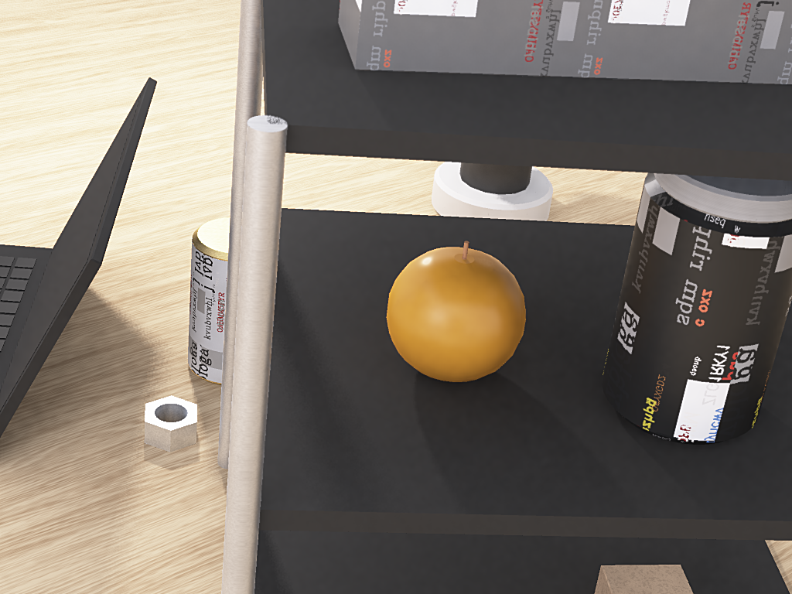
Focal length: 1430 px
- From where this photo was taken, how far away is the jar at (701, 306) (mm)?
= 723
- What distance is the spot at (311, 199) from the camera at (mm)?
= 1443
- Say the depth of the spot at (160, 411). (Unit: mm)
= 1084
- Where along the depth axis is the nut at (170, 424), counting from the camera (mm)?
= 1062
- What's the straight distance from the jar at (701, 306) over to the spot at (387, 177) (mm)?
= 809
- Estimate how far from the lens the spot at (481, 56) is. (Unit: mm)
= 649
